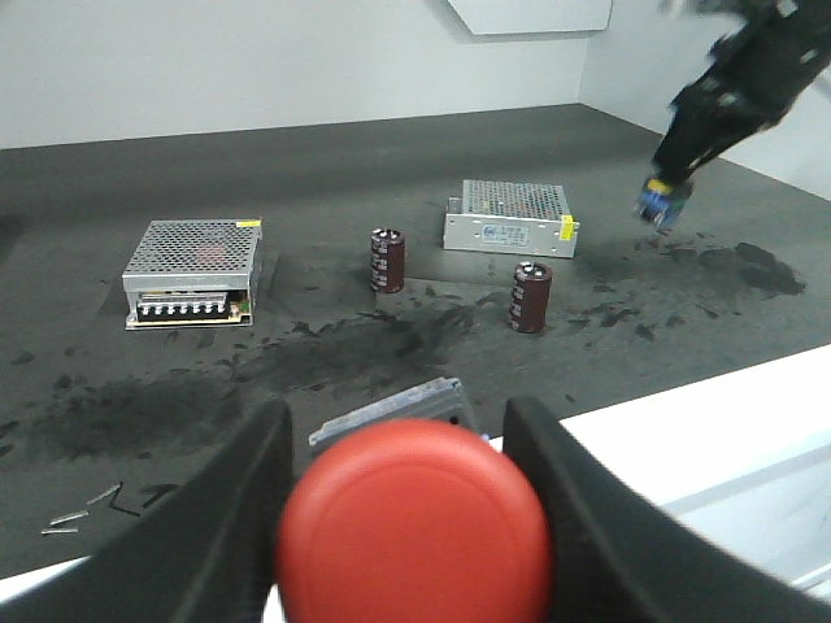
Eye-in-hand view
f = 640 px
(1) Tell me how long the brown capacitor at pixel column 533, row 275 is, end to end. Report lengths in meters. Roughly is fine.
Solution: Around 0.06 m, longest side.
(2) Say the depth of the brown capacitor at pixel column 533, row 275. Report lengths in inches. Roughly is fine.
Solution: Maybe 20 in.
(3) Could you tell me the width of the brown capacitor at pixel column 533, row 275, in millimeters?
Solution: Approximately 27 mm.
